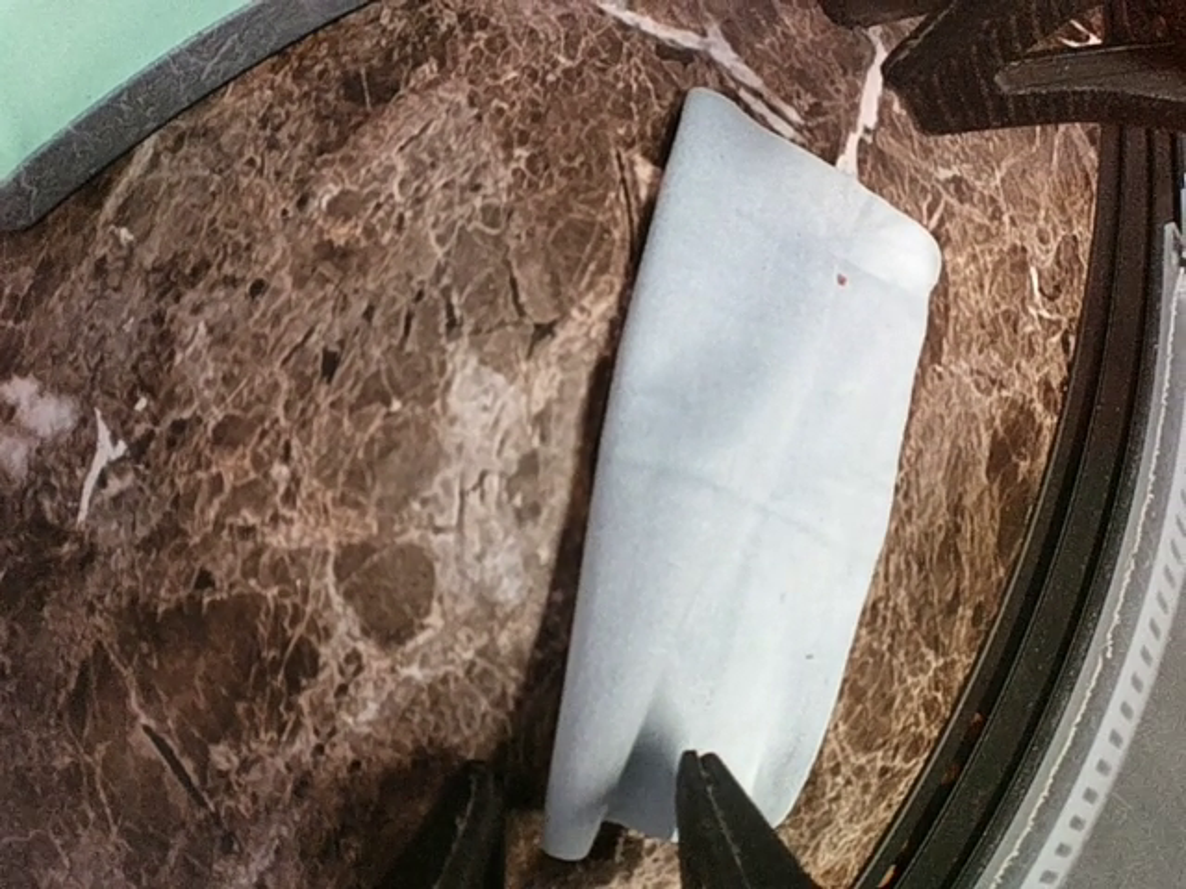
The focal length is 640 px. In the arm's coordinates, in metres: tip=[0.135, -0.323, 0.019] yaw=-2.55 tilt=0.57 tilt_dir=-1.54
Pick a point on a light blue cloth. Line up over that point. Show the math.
Light blue cloth: at (771, 341)
Going straight down, the gripper lands at: (592, 783)
Offset right in the picture ≈ 0.037 m
Offset up in the picture ≈ 0.073 m
Picture right, in the arm's axes = (cos(yaw), sin(yaw)) = (cos(-2.55), sin(-2.55)) = (-0.830, -0.558)
Picture up, in the arm's axes = (-sin(yaw), cos(yaw)) = (0.558, -0.830)
Move = offset right · picture right + offset up · picture up = 0.037 · (-0.830, -0.558) + 0.073 · (0.558, -0.830) = (0.010, -0.081) m
Goal = tip + move = (0.135, -0.323) + (0.010, -0.081) = (0.145, -0.404) m
Length of the move = √(0.010² + (-0.081)²) = 0.082 m
Lined up before the move (within 0.02 m)? 0.082 ≥ 0.02, so no
